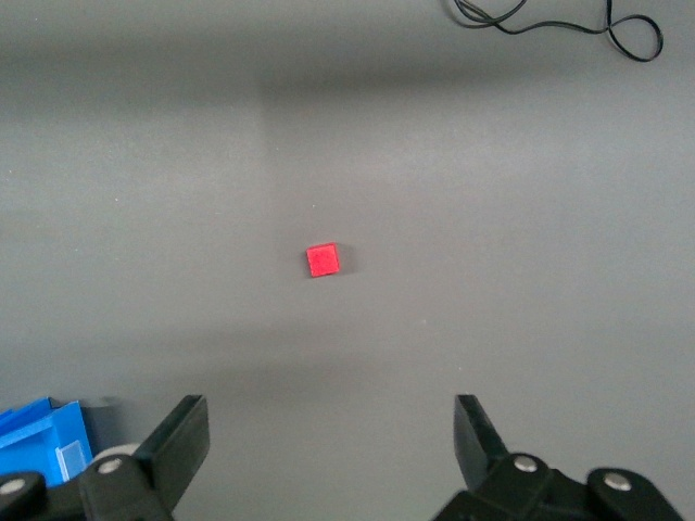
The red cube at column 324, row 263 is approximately 39 millimeters in width.
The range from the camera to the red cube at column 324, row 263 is 560 millimeters.
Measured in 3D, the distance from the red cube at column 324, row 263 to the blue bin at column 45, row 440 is 440 millimeters.
